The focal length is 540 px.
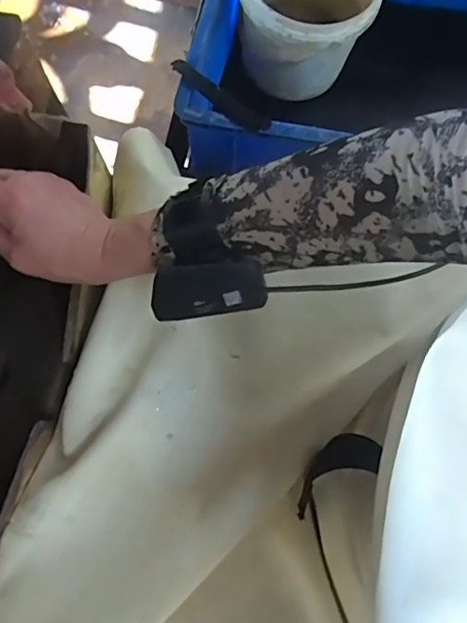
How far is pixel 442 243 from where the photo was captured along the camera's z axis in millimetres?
297

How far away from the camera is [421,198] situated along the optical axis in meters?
0.29

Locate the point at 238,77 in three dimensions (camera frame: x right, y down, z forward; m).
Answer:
(0.007, -0.317, 0.698)

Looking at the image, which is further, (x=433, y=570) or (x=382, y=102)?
(x=382, y=102)

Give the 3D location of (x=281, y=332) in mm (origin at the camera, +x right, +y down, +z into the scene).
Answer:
(37, 16, 424)

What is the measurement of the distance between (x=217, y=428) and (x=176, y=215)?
0.17 m

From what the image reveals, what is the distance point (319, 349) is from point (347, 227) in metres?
0.14

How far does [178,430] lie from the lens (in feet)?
1.37

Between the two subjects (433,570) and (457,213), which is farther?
(457,213)

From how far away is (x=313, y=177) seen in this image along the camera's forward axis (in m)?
0.31

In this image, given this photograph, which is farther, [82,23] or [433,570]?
[82,23]

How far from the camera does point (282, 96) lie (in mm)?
698

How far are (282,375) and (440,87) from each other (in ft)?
2.07

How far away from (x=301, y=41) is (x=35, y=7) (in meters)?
1.20

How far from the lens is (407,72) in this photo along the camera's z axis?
0.82 m

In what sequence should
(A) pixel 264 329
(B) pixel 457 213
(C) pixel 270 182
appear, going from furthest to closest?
(A) pixel 264 329 → (C) pixel 270 182 → (B) pixel 457 213

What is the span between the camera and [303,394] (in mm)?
444

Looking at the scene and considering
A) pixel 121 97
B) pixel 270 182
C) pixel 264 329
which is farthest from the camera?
pixel 121 97

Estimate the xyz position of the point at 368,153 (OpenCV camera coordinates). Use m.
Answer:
(0.075, -0.088, 0.291)

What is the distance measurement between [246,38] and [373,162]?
421 millimetres

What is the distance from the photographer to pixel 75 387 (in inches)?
17.42

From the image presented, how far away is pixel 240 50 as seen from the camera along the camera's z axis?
0.65 metres

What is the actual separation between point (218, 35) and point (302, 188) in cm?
38.7
